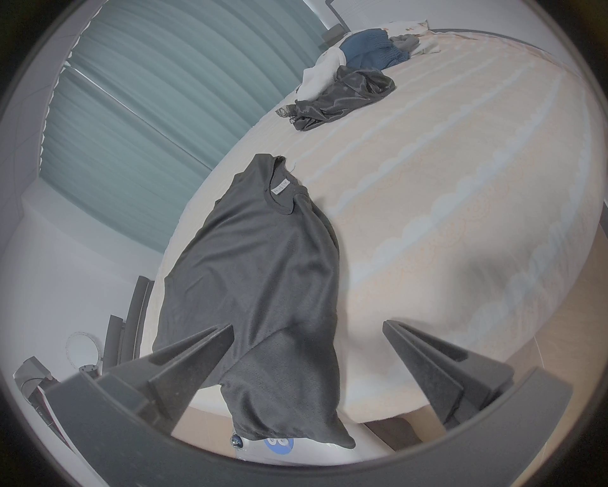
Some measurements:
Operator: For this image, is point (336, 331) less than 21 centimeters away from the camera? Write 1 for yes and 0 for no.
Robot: 1
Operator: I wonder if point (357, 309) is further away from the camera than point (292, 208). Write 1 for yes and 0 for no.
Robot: 0
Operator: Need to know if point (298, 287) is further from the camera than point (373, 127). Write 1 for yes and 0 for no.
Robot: 0
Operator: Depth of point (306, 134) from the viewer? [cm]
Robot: Approximately 31.5 centimeters
